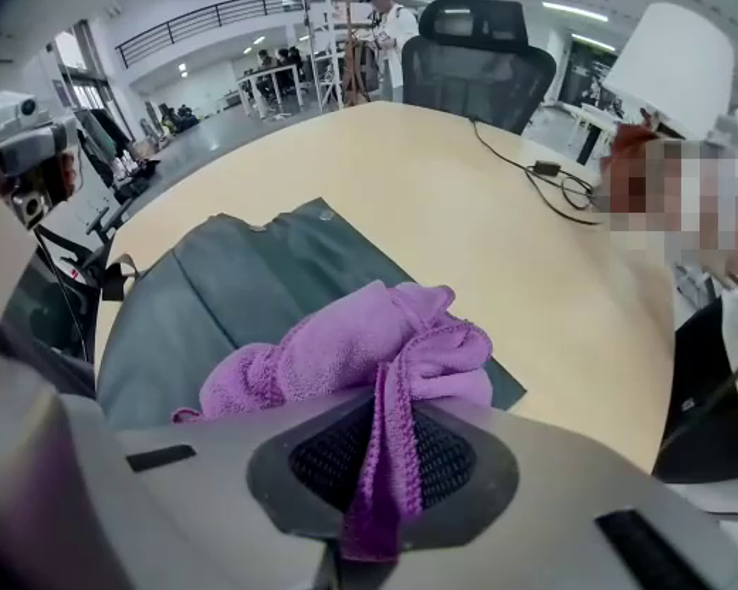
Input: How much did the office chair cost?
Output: I can't tell the chair's price from the photo.
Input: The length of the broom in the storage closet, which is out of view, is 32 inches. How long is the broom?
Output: The broom is 32 inches long.
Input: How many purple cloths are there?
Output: Just one.
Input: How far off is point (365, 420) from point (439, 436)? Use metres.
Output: 0.036 m
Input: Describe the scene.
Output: A light wooden table in a large, bright indoor space holds a dark green sheet of material with a crumpled purple cloth at the near edge. A black cable lies on the table, and a black mesh office chair stands behind it. Part of the robot or gripper fills the bottom of the view, and people and furniture are visible in the background.
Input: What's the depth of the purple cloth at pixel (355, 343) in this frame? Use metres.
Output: 0.110 m
